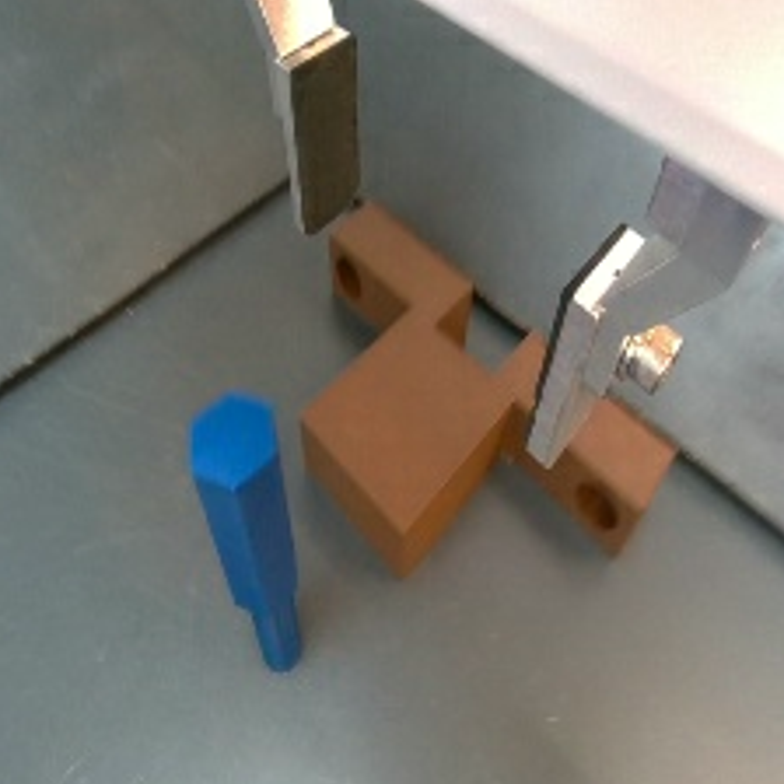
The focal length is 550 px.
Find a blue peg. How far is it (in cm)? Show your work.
Pixel: (236, 463)
Edges: (214, 540), (287, 529)
Size in pixels = sqrt((287 - 214)^2 + (540 - 529)^2) = 74 px
Real size ≈ 1.9 cm
Distance from the camera = focal length * real size / size in pixels = 550 * 1.9 / 74 = 14.1 cm
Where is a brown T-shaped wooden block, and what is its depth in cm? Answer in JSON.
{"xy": [404, 439], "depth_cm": 22.2}
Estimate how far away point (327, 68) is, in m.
0.156
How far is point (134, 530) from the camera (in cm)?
23.1
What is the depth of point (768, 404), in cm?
23.7
